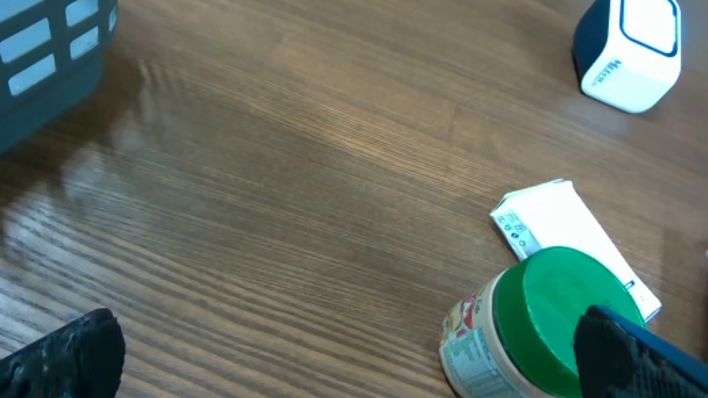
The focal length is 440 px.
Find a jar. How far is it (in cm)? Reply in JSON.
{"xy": [506, 351], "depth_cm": 19.9}
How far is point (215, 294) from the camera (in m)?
0.236
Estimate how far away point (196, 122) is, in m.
0.297
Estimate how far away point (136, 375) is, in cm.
20.4
